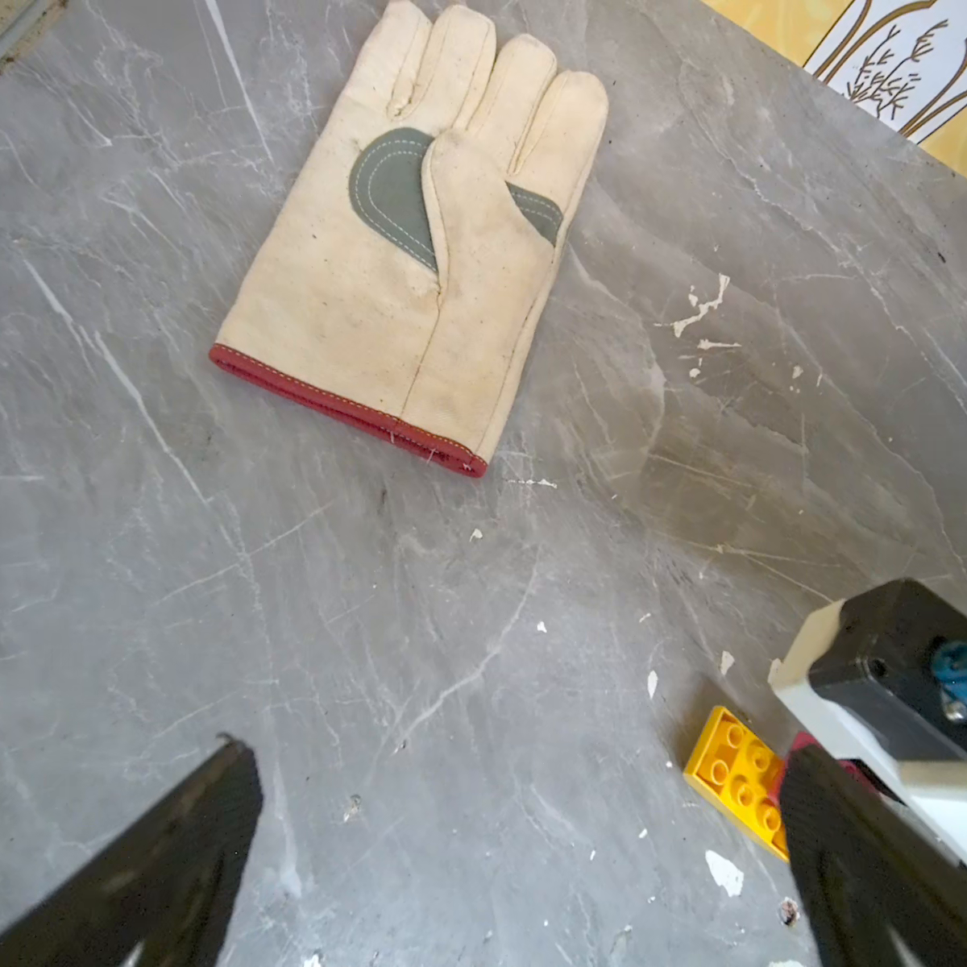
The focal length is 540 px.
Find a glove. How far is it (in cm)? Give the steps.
Pixel: (404, 253)
Edges: (300, 170), (555, 280)
Span in pixels = sqrt((555 - 300)^2 + (280 - 170)^2) = 278 px
True span ≈ 13.4 cm
Distance = focal length * true span / span in pixels = 540 * 13.4 / 278 = 26.0 cm
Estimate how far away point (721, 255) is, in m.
0.343
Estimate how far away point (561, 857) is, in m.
0.227
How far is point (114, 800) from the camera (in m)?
0.190
